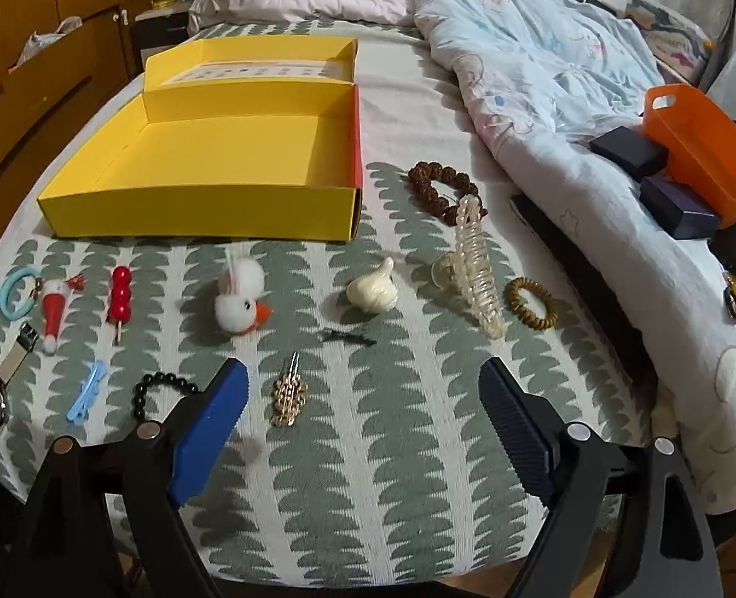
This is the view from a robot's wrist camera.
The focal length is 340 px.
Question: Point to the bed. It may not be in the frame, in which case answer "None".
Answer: column 369, row 469

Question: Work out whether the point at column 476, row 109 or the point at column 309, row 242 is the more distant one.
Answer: point at column 476, row 109

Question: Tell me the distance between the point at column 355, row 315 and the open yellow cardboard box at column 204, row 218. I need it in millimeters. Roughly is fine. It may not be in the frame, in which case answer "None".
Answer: 147

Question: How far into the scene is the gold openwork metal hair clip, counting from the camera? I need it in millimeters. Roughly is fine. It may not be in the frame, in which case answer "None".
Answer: 219

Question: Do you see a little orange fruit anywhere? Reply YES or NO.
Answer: NO.

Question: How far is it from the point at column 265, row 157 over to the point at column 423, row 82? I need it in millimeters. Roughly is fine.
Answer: 358

